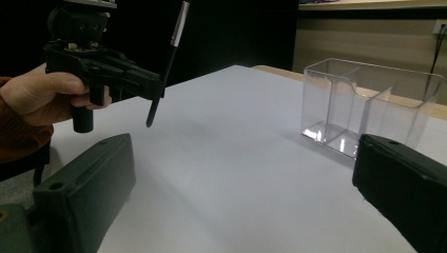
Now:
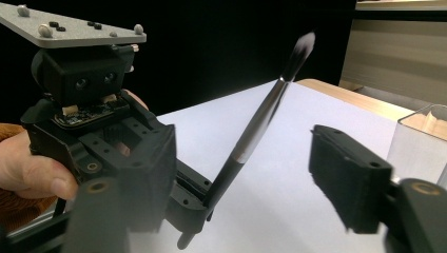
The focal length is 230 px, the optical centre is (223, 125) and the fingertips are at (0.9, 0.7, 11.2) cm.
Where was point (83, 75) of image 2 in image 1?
[84, 21]
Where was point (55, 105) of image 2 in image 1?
[62, 44]
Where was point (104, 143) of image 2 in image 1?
[98, 62]
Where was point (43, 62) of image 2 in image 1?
[59, 13]
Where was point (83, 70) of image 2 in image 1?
[84, 18]
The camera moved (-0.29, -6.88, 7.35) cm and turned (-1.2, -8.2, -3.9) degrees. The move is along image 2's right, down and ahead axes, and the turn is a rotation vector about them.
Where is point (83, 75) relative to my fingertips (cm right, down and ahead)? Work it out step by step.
Match in image 1: (84, 21)
Lens distortion: small
Without the rotation = (84, 21) rotated by (1.2, 8.2, 3.9) degrees = (131, 15)
Parallax in y = 15 - 75 = -60 px
Pixels from centre = 15 - 125 = -110 px
Depth = (focal length * move down - pixels from centre * move ahead) / parallax = (230 * (-6.88) - (-110) * 7.35) / (-60) = (-1582.4 - (-808.5)) / (-60) = -773.9 / (-60) = 12.9 cm
Right of the camera = (x - centre x) * depth / focal length = (83 - 223) * 12.9 / 230 = -7.9 cm
Down from the camera = (y - centre y) * depth / focal length = (75 - 125) * 12.9 / 230 = -2.8 cm
Offset = (right, down, depth) - fingertips = (-7.9, -2.8, 12.9) - (0.9, 0.7, 11.2) = (-8.8, -3.5, 1.7) cm
If I closed now, would that point be between the fingertips? no
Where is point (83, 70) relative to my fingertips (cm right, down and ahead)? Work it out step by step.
Match in image 1: (84, 18)
Lens distortion: small
Without the rotation = (84, 18) rotated by (1.2, 8.2, 3.9) degrees = (132, 12)
Parallax in y = 12 - 70 = -58 px
Pixels from centre = 12 - 125 = -113 px
Depth = (focal length * move down - pixels from centre * move ahead) / parallax = (230 * (-6.88) - (-113) * 7.35) / (-58) = (-1582.4 - (-830.55)) / (-58) = -751.85 / (-58) = 13.0 cm
Right of the camera = (x - centre x) * depth / focal length = (83 - 223) * 13.0 / 230 = -7.9 cm
Down from the camera = (y - centre y) * depth / focal length = (70 - 125) * 13.0 / 230 = -3.1 cm
Offset = (right, down, depth) - fingertips = (-7.9, -3.1, 13.0) - (0.9, 0.7, 11.2) = (-8.8, -3.8, 1.8) cm
If I closed now, would that point be between the fingertips? no
